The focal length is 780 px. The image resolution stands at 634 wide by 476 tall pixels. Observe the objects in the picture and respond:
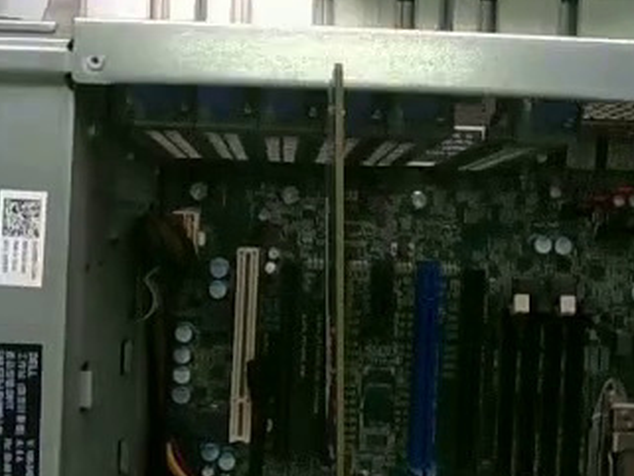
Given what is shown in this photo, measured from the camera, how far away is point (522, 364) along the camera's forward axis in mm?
355

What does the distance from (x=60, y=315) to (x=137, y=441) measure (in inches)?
5.27

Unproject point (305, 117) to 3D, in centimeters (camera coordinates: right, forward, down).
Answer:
(-0.4, 24.5, -3.8)

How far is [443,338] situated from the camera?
35.5 centimetres

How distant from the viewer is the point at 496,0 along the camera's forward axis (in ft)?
1.25

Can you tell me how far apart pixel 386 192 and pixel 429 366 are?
81mm

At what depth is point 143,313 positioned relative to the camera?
0.31m

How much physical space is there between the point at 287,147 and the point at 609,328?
17.8 centimetres

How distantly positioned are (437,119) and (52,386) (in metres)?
0.14

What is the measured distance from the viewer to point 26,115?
0.673ft

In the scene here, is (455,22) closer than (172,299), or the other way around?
(172,299)

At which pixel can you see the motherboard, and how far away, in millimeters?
(609,287), 359 millimeters

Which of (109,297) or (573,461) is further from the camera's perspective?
(573,461)

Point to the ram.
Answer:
[340, 271]

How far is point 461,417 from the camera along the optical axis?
0.35 metres

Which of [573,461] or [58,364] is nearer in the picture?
[58,364]

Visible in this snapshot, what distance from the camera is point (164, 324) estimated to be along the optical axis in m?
0.35

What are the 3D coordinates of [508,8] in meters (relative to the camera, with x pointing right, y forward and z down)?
(0.092, 0.378, -0.111)

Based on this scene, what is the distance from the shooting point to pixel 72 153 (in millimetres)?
207
